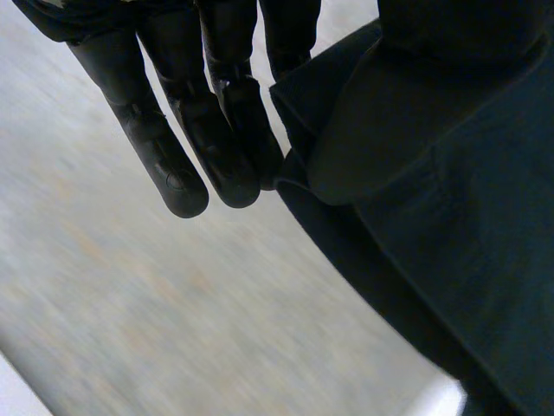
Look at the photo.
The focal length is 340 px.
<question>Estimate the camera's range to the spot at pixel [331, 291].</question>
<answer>Approximately 57.6 centimeters</answer>
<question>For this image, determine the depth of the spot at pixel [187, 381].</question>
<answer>Approximately 56.2 centimeters</answer>
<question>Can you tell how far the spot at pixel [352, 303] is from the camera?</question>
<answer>Approximately 57.1 centimeters</answer>
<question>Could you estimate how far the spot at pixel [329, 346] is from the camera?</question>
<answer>Approximately 56.1 centimeters</answer>
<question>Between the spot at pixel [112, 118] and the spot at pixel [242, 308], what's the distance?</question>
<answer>Approximately 43.0 centimeters</answer>
